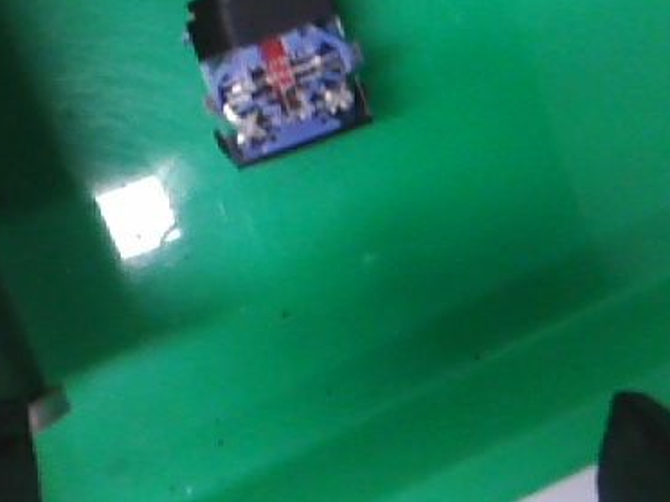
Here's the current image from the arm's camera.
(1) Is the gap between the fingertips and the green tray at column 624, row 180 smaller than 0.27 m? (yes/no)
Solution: yes
